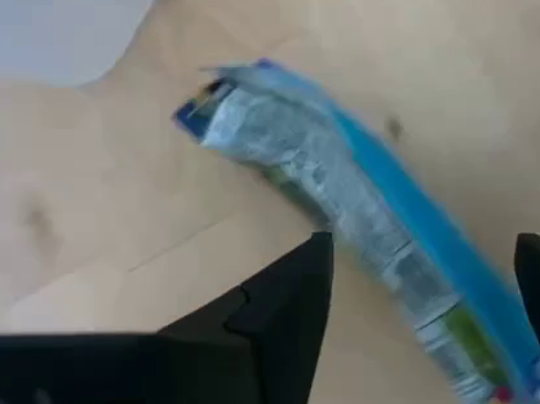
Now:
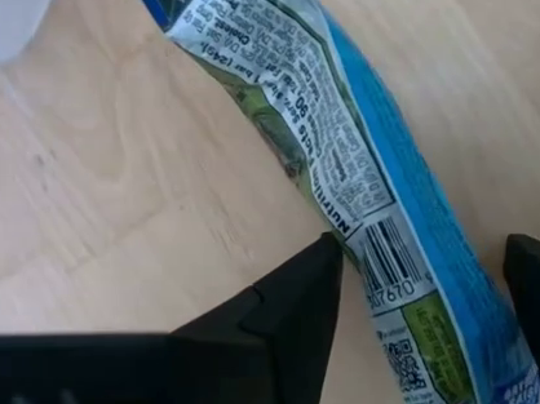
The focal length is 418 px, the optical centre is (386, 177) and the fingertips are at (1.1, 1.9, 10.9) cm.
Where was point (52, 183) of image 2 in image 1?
[118, 193]
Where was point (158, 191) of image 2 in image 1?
[215, 208]
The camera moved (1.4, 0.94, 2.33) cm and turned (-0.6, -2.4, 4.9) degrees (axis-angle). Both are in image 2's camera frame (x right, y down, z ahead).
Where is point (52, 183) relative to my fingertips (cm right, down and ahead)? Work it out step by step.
Match in image 1: (118, 193)
Lens distortion: small
Without the rotation = (118, 193) rotated by (0.6, 2.4, -4.9) degrees = (144, 210)
Shift in x = 144 − 52 = 92 px
Pixels from centre = 144 − 386 = -242 px
Depth = (focal length × move right − pixels from centre × move ahead) ÷ shift = (418 × 1.4 − (-242) × 2.33) ÷ 92 = (585.2 − (-563.86)) ÷ 92 = 1149.06 ÷ 92 = 12.5 cm
Right of the camera = (x − centre x) × depth ÷ focal length = (52 − 386) × 12.5 ÷ 418 = -10.0 cm
Down from the camera = (y − centre y) × depth ÷ focal length = (183 − 177) × 12.5 ÷ 418 = 0.2 cm
Offset = (right, down, depth) − fingertips = (-10.0, 0.2, 12.5) − (1.1, 1.9, 10.9) = (-11.1, -1.7, 1.6) cm
Would the fingertips close on that exact spot? no
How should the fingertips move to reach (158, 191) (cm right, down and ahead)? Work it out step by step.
Match in image 1: (215, 208)
Lens distortion: small
Without the rotation = (215, 208) rotated by (0.6, 2.4, -4.9) degrees = (238, 217)
Shift in x = 238 − 158 = 80 px
Pixels from centre = 238 − 386 = -148 px
Depth = (focal length × move right − pixels from centre × move ahead) ÷ shift = (418 × 1.4 − (-148) × 2.33) ÷ 80 = (585.2 − (-344.84)) ÷ 80 = 930.04 ÷ 80 = 11.6 cm
Right of the camera = (x − centre x) × depth ÷ focal length = (158 − 386) × 11.6 ÷ 418 = -6.3 cm
Down from the camera = (y − centre y) × depth ÷ focal length = (191 − 177) × 11.6 ÷ 418 = 0.4 cm
Offset = (right, down, depth) − fingertips = (-6.3, 0.4, 11.6) − (1.1, 1.9, 10.9) = (-7.4, -1.5, 0.7) cm
Would the fingertips close on that exact spot? no
